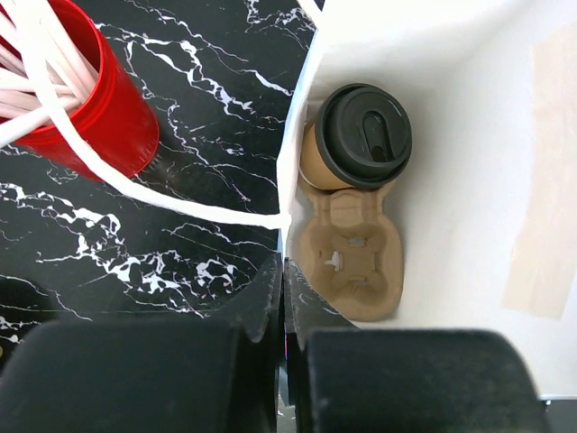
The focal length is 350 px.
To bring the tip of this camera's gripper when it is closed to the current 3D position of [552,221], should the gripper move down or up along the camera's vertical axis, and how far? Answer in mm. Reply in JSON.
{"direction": "up", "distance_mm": 18}

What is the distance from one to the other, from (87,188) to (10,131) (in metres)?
0.18

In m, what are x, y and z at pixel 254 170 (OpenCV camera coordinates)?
(-0.040, -0.056, 0.398)

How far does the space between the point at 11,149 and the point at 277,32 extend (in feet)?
1.05

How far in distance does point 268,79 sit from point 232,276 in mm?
230

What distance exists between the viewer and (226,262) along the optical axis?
38.6 centimetres

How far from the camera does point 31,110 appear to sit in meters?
0.25

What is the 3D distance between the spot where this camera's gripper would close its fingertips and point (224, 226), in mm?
250

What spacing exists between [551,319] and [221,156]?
1.079ft

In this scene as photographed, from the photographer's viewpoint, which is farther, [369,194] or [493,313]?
[369,194]

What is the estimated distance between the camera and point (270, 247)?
1.285 feet

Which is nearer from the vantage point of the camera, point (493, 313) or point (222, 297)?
point (222, 297)

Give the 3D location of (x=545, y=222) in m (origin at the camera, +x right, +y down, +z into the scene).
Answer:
(0.126, 0.001, 0.172)

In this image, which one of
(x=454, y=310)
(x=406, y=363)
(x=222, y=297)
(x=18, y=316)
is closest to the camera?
(x=406, y=363)

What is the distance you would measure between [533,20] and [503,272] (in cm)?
13.1

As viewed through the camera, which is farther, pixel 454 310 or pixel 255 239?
pixel 255 239

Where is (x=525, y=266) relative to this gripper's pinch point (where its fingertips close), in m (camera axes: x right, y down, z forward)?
(0.122, 0.005, 0.028)

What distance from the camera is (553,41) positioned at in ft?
0.55

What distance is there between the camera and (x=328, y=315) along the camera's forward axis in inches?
3.33

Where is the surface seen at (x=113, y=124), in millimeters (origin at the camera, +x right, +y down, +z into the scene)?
(-143, -77, 282)

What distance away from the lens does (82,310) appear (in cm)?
36.4

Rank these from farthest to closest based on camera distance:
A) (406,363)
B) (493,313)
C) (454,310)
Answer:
(454,310) > (493,313) > (406,363)

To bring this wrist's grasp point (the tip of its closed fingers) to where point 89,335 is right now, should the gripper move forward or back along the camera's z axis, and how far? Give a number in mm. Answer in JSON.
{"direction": "back", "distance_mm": 116}

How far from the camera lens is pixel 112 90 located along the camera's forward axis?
0.26 metres

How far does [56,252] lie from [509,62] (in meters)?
0.42

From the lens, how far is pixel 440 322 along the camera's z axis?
0.21 metres

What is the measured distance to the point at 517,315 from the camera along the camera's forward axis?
6.93 inches
